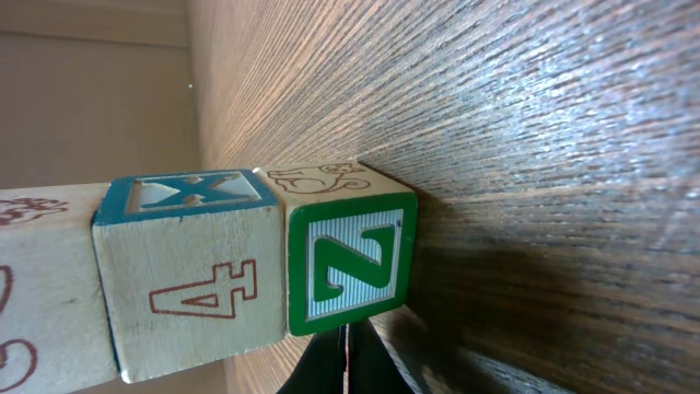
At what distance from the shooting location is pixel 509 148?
0.06 meters

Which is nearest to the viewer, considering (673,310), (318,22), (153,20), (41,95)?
(673,310)

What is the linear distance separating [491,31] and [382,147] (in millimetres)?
39

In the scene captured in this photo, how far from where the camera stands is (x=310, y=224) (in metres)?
0.07

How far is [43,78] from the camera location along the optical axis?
22.40 inches

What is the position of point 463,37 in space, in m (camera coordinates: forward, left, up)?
(0.063, -0.021, 0.028)

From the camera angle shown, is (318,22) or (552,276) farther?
(318,22)

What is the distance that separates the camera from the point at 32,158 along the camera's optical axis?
555 millimetres

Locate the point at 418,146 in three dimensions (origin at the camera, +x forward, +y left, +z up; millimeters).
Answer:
(78, -16, 11)

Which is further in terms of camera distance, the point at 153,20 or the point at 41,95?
the point at 153,20

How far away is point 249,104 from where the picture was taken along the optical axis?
0.23m

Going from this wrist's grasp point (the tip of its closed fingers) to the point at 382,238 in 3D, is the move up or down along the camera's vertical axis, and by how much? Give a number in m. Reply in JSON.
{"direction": "up", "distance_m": 0.026}

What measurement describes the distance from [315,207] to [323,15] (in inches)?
3.14

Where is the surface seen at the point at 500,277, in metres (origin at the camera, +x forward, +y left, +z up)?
(0.061, -0.026, -0.014)

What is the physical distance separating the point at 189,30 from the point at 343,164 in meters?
0.68

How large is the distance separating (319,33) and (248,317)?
0.310ft

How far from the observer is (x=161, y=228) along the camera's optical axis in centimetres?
5.6

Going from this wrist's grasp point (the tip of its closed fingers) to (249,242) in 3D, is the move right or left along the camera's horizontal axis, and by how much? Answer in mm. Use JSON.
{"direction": "left", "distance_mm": 17}

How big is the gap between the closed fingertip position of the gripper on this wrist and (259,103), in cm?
15.1

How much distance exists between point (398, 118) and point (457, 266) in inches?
1.42

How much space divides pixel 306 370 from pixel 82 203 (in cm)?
4.8

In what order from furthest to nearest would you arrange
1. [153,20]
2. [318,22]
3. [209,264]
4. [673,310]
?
[153,20]
[318,22]
[209,264]
[673,310]

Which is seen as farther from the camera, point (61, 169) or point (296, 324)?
point (61, 169)

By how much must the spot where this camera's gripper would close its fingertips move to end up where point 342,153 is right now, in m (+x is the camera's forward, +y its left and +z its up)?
(0.017, 0.001, 0.048)

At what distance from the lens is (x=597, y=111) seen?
4.4 centimetres

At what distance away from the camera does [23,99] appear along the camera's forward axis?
1.826ft

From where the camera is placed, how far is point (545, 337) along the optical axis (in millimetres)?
54
